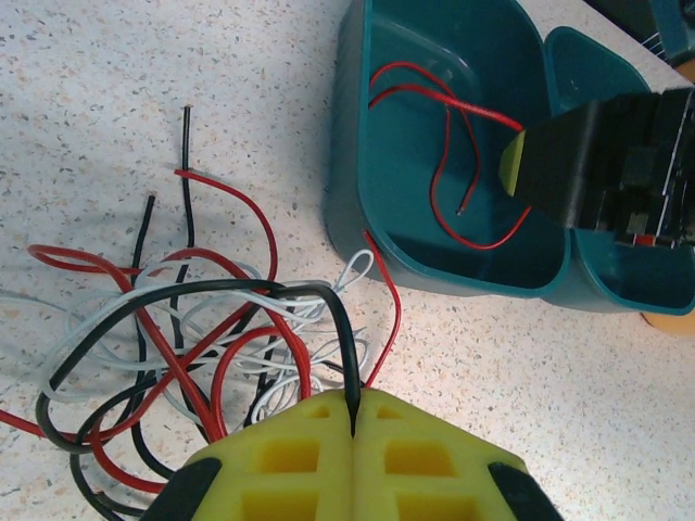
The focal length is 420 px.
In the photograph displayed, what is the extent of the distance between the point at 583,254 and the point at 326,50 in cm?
23.3

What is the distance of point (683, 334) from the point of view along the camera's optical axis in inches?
16.17

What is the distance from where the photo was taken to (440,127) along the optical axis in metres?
0.342

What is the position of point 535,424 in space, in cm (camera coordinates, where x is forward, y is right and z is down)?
(31.4, 14.1, 12.3)

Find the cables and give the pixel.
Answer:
[196, 326]

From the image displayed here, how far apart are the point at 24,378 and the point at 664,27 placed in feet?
1.061

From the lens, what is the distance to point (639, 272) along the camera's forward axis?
389mm

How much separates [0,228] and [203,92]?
0.130m

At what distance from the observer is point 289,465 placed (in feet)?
0.236

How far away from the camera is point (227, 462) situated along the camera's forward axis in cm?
6.2

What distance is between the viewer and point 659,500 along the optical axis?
1.173ft

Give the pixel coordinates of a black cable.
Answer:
(345, 347)

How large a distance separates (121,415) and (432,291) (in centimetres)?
19.2

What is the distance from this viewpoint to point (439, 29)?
0.348 metres

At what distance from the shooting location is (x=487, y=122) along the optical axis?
360 millimetres

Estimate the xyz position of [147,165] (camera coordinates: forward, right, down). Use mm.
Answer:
(229, -109, -51)

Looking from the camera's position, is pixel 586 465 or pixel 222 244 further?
pixel 586 465

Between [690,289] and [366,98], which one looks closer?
[366,98]

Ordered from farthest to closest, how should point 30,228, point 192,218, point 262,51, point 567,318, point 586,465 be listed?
point 567,318 > point 586,465 > point 262,51 > point 192,218 > point 30,228
